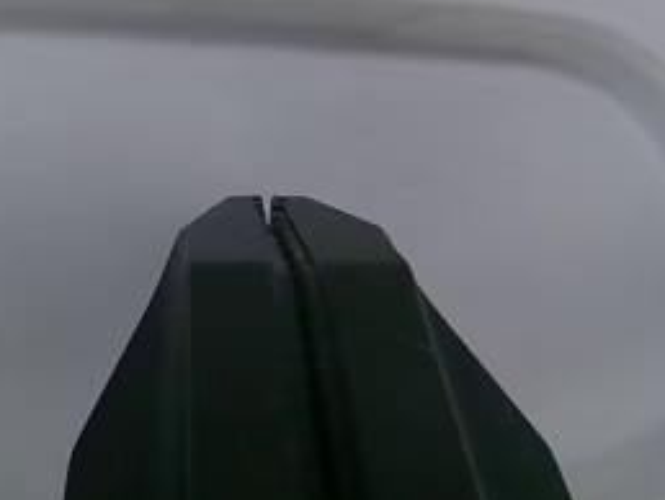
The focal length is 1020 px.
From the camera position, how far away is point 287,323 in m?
0.073

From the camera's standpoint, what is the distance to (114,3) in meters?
0.106

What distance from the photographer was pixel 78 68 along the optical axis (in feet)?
0.336

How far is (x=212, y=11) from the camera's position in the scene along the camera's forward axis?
0.112m

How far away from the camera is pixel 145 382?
2.56 inches

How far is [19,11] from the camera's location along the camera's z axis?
99 mm

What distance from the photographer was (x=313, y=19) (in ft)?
0.392

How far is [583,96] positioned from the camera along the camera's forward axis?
0.446 feet
